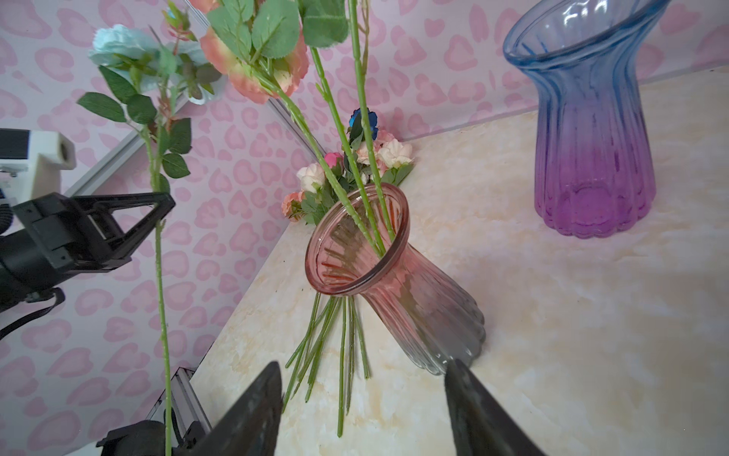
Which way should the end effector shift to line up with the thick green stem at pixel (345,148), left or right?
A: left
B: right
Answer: A: left
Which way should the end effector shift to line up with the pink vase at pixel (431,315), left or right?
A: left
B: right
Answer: B: right
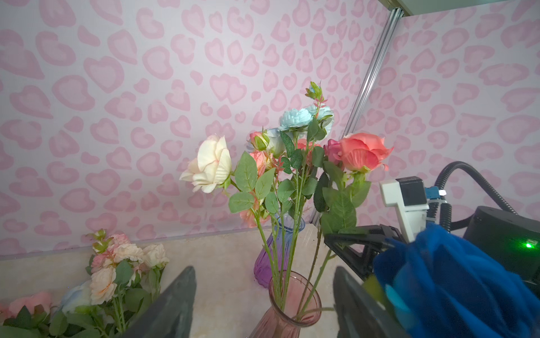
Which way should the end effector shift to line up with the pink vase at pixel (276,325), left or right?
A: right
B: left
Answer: A: right
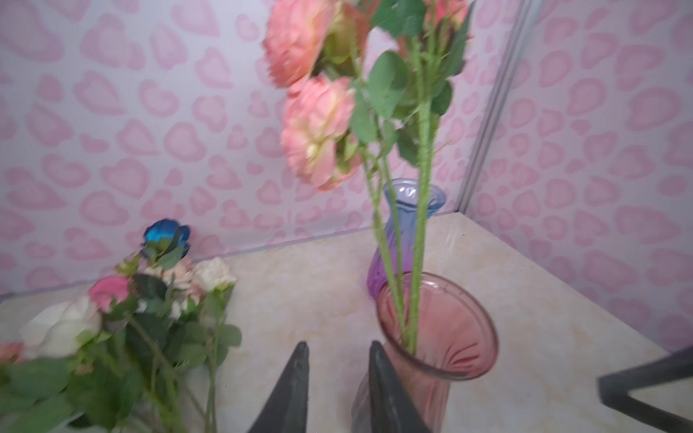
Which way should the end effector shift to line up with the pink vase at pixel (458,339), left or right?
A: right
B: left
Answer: A: right
